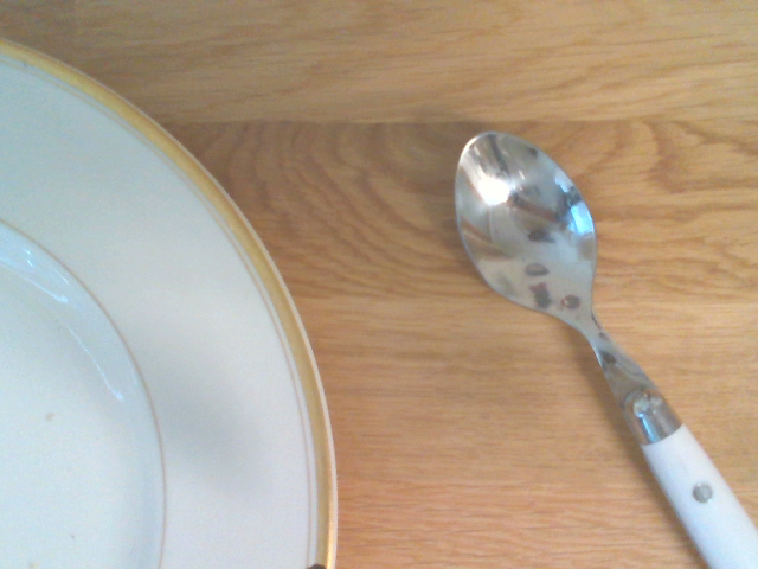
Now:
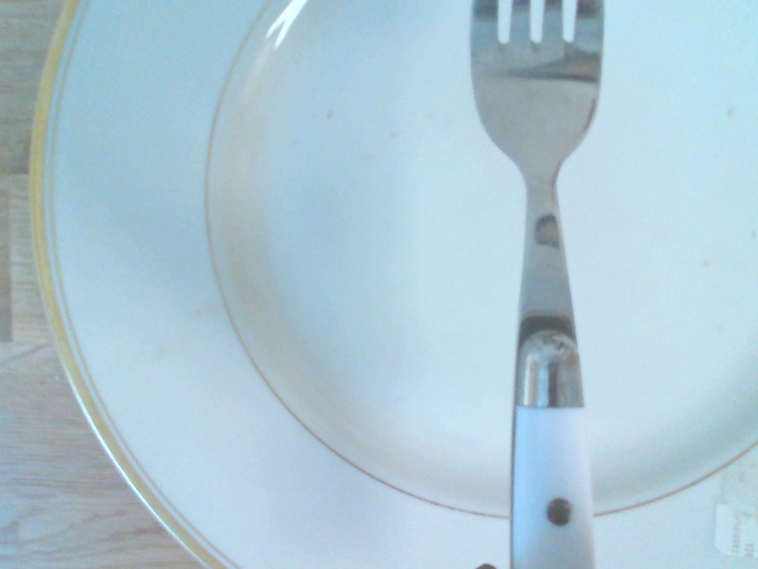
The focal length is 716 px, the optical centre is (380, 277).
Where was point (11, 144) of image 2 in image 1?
out of view
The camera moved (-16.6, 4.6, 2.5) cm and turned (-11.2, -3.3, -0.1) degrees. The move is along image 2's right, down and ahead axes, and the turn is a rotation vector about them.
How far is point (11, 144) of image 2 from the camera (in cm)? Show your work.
Same point in image 1: out of view, so can't triangulate
Depth ≈ 19.1 cm
